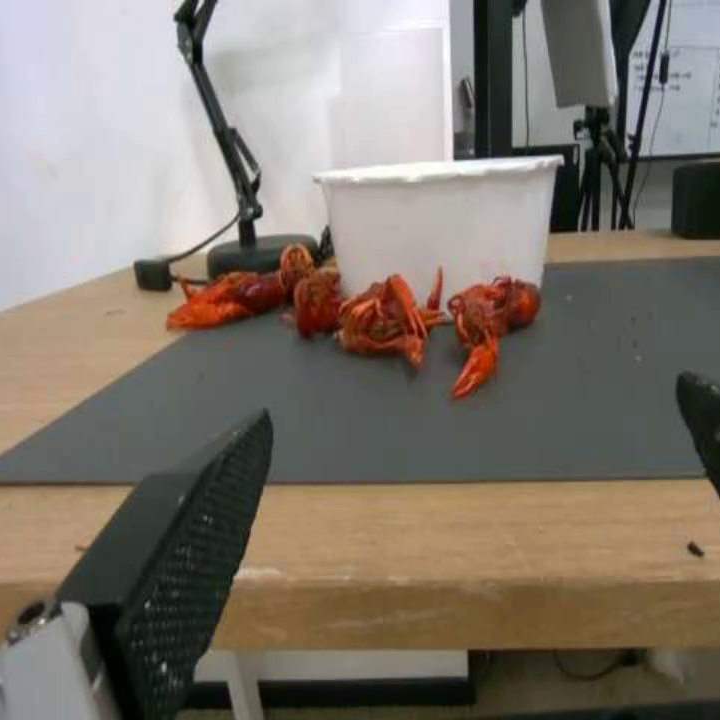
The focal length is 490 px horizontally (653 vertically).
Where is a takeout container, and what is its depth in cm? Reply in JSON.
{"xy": [469, 218], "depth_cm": 35.5}
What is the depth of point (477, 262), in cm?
36.8
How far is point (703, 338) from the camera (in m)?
0.328
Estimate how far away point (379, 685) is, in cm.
104.1
